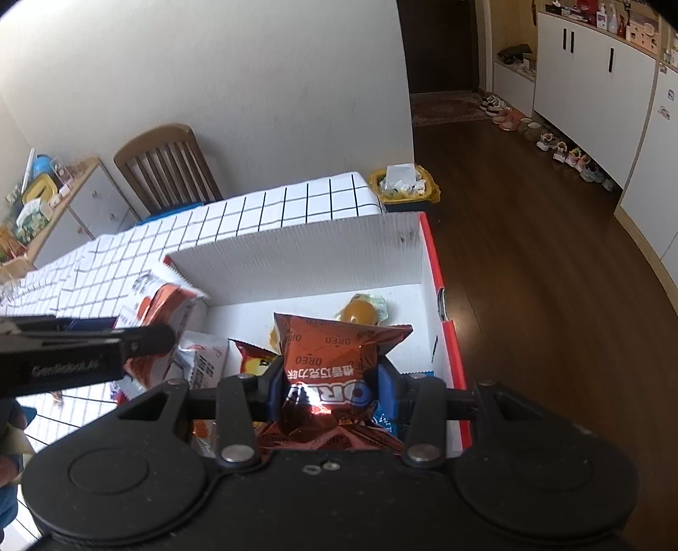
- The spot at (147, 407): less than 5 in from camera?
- Yes.
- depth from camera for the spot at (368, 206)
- 450 mm.
